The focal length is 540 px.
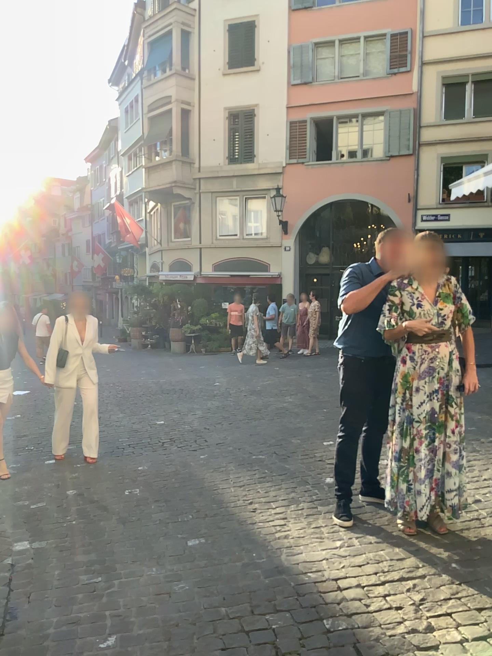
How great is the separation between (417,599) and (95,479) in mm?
2836

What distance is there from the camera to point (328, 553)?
9.79 feet

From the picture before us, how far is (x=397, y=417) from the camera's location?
3.24 metres

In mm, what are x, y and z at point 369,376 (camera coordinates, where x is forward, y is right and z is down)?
(3469, 791, 356)

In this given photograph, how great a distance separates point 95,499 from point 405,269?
8.90 feet

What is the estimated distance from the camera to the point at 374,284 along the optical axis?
3262mm

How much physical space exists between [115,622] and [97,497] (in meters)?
1.73

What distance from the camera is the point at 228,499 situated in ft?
12.7

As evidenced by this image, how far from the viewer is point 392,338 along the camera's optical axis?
10.7 feet

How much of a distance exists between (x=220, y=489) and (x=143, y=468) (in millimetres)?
913

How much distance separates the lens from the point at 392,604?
8.07 ft

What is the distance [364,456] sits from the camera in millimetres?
3686

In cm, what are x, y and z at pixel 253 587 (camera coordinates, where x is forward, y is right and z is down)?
(266, 4, 130)

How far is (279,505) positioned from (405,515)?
2.91ft

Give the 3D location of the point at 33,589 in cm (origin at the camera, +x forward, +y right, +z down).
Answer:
(270, -105, 133)

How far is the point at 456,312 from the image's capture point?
3.21m

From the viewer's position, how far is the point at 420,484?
10.5ft
